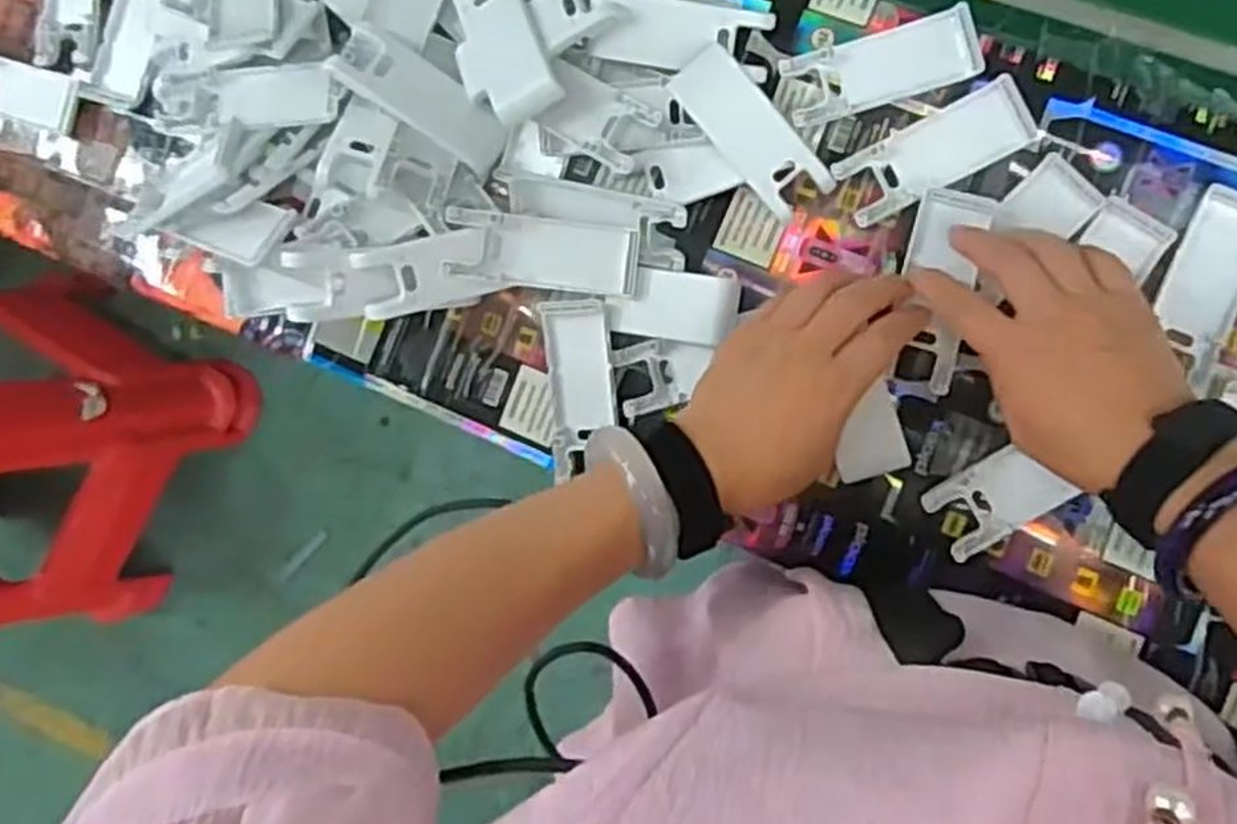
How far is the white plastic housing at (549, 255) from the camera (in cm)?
51.6
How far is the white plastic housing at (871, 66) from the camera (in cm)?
51.0
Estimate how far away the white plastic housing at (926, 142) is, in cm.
50.5
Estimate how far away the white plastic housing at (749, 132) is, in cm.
51.1
